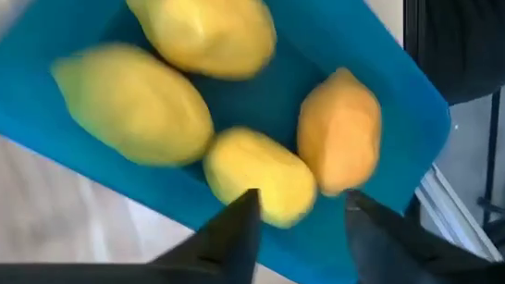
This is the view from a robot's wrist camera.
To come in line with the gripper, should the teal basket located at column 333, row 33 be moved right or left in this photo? left
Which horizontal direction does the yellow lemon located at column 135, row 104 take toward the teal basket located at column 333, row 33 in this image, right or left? right
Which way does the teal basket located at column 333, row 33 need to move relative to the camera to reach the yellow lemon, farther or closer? closer
